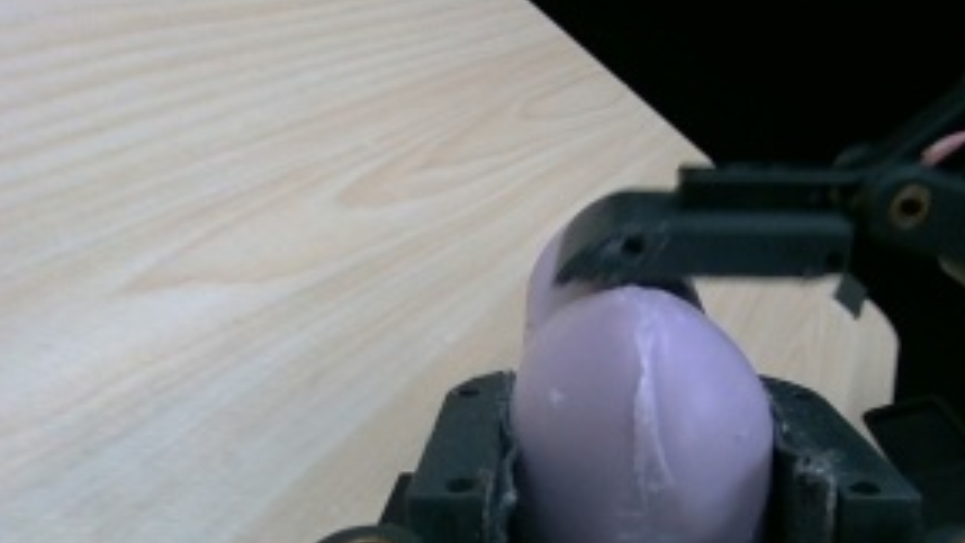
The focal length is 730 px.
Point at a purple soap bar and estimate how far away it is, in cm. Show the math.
Location: (639, 483)
Endpoints: (517, 465), (770, 465)
Span in pixels = 770 - 517 = 253 px
Actual span ≈ 2.9 cm
Distance from the camera = focal length · actual span / span in pixels = 730 · 2.9 / 253 = 8.4 cm
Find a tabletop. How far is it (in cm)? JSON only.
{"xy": [160, 264], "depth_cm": 20.8}
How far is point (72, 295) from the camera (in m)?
0.19
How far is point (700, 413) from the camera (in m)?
0.08
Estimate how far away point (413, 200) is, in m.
0.29
